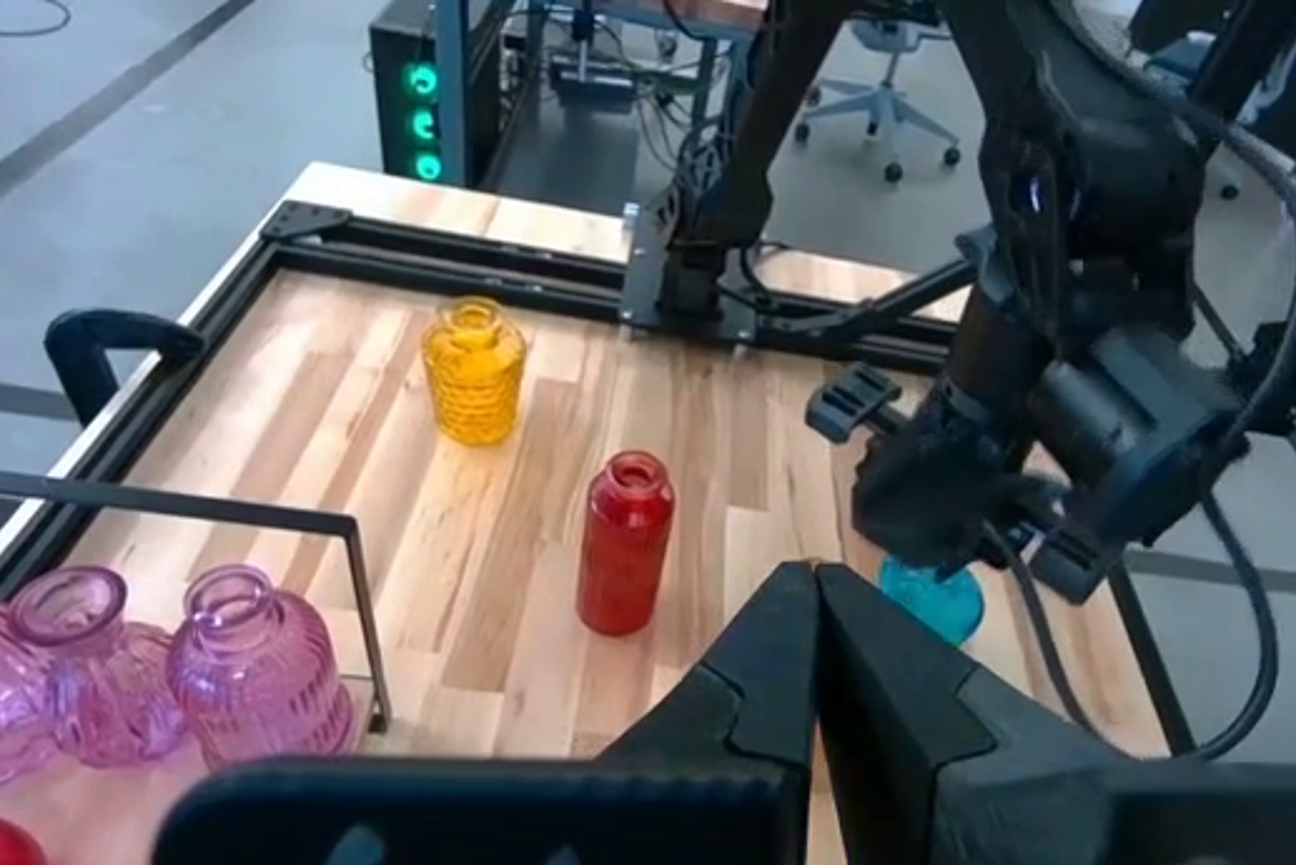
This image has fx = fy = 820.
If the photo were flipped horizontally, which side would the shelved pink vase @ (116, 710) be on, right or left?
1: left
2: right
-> 2: right
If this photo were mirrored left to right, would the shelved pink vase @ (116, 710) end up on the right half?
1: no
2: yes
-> 2: yes
